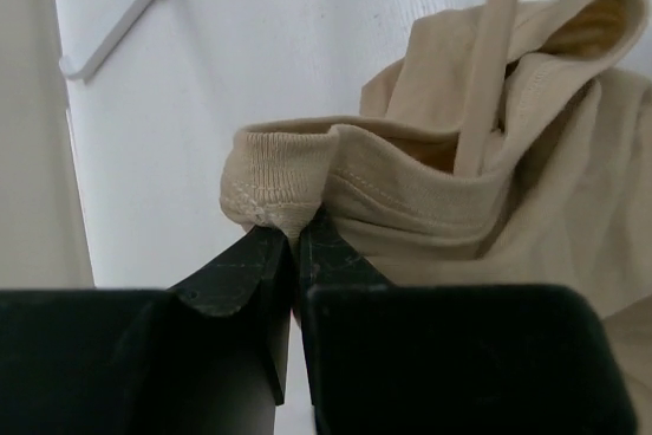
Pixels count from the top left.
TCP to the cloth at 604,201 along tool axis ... 5 centimeters
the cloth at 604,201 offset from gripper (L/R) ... 15 centimeters right
